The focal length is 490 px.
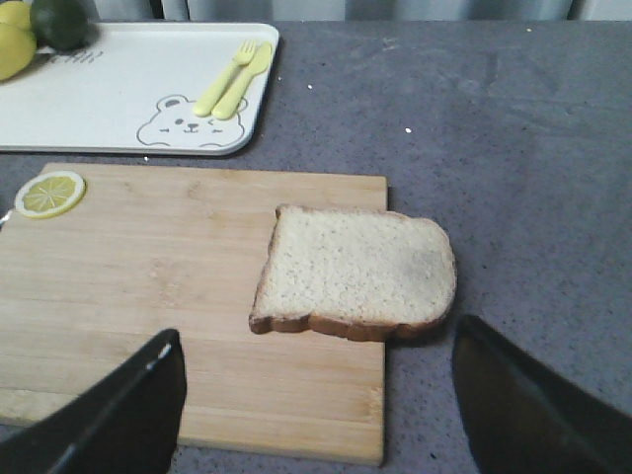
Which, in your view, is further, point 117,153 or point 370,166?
point 117,153

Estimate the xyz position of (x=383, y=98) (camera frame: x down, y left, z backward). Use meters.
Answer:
(-0.145, -0.080, -0.555)

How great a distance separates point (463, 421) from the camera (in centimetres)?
10.9

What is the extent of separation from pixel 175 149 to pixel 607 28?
570mm

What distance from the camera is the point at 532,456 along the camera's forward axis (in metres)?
0.078

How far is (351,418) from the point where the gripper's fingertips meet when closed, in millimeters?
197

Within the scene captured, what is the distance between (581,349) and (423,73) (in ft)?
1.218

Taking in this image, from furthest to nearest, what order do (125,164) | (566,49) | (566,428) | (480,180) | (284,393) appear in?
(566,49), (125,164), (480,180), (284,393), (566,428)

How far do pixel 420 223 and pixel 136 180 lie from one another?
26.0 centimetres

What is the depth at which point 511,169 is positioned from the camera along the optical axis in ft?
1.511

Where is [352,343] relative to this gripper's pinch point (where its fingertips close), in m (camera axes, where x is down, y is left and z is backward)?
(0.047, -0.023, -0.210)

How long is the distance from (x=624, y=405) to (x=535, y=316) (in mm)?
74

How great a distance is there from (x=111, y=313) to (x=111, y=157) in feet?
0.689

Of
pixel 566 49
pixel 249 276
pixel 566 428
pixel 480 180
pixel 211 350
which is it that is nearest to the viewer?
pixel 566 428

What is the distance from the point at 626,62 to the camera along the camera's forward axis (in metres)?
0.578

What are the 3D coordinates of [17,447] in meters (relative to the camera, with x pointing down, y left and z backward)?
(0.032, 0.042, -0.069)

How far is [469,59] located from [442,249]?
0.346 meters

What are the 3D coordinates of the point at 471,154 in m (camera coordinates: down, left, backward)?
(-0.070, -0.155, -0.478)

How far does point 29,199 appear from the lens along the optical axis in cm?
43.2

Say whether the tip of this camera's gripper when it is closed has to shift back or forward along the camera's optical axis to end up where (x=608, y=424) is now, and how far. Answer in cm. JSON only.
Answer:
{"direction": "back", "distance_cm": 4.7}

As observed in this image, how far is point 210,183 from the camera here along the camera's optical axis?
443mm

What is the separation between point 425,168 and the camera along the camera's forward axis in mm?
468

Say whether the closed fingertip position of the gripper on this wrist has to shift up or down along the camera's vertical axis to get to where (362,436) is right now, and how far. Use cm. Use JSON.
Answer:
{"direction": "down", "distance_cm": 9.2}

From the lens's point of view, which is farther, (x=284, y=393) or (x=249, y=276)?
(x=249, y=276)

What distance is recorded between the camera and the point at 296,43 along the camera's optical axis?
0.653 meters

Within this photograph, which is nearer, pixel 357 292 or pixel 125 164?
pixel 357 292

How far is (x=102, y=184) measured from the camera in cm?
44.9
